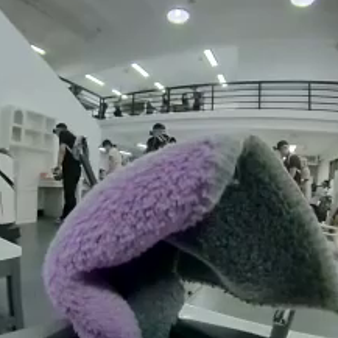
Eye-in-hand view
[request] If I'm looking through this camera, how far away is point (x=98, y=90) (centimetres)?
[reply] Roughly 659.1 cm.
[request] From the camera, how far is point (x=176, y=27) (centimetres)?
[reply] Roughly 550.2 cm.
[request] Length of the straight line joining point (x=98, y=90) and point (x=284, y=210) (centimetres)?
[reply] Roughly 720.9 cm.
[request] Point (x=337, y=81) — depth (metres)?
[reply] Roughly 4.950 m.
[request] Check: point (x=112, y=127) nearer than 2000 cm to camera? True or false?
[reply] True.
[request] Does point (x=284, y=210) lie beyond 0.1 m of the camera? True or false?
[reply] False.
